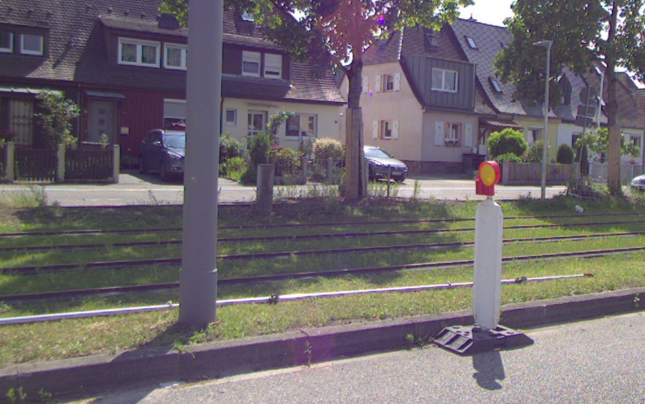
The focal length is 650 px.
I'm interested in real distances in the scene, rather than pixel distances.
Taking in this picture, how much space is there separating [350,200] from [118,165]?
13.5 m

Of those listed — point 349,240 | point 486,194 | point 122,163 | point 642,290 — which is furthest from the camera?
point 122,163

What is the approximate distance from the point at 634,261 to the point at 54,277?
25.3ft

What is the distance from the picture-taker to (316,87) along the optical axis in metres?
31.8

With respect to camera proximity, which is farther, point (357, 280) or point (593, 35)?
point (593, 35)

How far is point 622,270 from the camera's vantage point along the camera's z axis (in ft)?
27.3

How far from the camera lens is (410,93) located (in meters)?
35.4

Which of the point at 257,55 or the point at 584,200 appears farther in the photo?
the point at 257,55

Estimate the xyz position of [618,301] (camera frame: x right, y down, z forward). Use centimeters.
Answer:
(323, 104, 697)

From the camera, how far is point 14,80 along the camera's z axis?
25363 millimetres

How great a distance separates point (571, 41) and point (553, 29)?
1.51 meters

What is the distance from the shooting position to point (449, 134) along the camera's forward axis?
120ft

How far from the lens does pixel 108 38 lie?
90.6 feet

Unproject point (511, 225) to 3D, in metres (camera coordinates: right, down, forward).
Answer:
(4.00, 0.48, 13.55)

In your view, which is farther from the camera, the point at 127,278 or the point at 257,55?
the point at 257,55

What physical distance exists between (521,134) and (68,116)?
26.1 metres

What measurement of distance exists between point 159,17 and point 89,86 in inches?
217

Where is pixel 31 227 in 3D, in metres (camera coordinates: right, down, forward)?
(-4.83, 0.38, 11.14)

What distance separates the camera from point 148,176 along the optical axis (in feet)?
74.6

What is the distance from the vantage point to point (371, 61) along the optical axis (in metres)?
38.1

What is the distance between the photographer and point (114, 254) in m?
9.03

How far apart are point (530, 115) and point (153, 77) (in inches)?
920

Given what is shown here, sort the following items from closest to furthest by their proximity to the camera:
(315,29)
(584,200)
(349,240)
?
(349,240), (315,29), (584,200)
